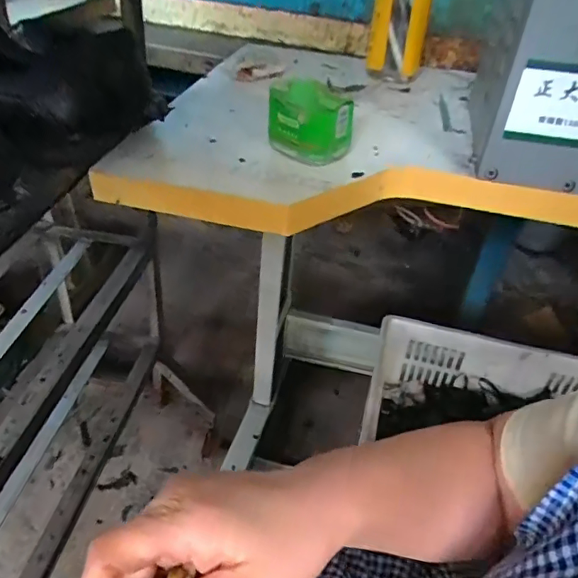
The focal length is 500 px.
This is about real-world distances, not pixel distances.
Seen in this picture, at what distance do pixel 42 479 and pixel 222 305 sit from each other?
560 millimetres

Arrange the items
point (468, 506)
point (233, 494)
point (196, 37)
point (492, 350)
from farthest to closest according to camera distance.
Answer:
point (196, 37)
point (492, 350)
point (468, 506)
point (233, 494)

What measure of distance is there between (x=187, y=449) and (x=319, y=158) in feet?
2.596

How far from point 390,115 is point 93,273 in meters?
0.596

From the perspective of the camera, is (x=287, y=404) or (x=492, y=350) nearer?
(x=492, y=350)

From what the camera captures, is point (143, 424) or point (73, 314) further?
point (143, 424)

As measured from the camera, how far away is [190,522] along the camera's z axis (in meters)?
0.219

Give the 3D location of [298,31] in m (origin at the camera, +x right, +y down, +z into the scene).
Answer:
(0.021, -0.573, 1.120)

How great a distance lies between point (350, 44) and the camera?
114.6cm

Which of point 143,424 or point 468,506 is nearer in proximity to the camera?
point 468,506

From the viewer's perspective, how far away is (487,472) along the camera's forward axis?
0.365m

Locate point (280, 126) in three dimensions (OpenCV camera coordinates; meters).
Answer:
(-0.010, -0.182, 0.563)

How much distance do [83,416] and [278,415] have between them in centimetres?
47.2

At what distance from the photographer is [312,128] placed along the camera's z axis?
548 mm

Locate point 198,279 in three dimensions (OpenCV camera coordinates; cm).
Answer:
(-22.7, -2.4, 126.6)

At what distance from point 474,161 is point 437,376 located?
605 millimetres

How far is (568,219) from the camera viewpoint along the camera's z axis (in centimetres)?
57.1

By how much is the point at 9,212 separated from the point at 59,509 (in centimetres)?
50.8

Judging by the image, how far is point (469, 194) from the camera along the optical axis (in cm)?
57.8

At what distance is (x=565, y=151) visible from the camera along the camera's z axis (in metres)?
0.521

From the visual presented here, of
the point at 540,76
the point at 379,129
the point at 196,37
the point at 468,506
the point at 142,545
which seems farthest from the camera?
the point at 196,37

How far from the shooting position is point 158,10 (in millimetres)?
1170

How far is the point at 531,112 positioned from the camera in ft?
1.639
